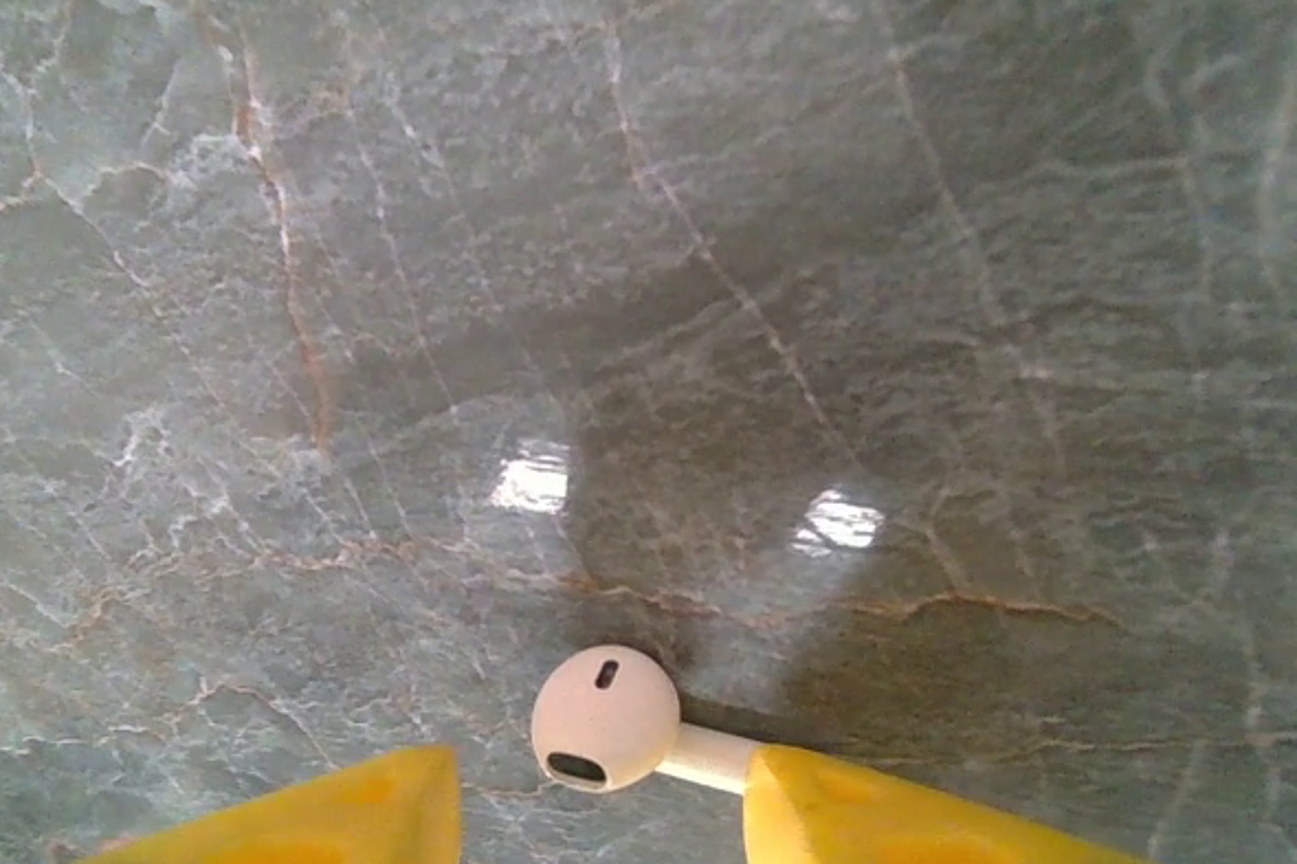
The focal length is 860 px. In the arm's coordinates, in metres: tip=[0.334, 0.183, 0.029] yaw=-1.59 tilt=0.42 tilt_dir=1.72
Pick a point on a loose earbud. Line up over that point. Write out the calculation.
Loose earbud: at (605, 720)
Where the gripper would land: (605, 784)
Gap right in the picture ~ 0.000 m
Gap up in the picture ~ 0.008 m
Picture right, in the arm's axes = (cos(yaw), sin(yaw)) = (cos(-1.59), sin(-1.59)) = (-0.019, -1.000)
Picture up, in the arm's axes = (-sin(yaw), cos(yaw)) = (1.000, -0.019)
Move = gap right * picture right + gap up * picture up = 0.000 * (-0.019, -1.000) + 0.008 * (1.000, -0.019) = (0.008, 0.000) m
Goal = tip + move = (0.334, 0.183) + (0.008, 0.000) = (0.342, 0.183) m
Distance to move = sqrt(0.008**2 + 0.000**2) = 0.008 m
Already lined up (within 0.02 m)? 0.008 < 0.02, so yes
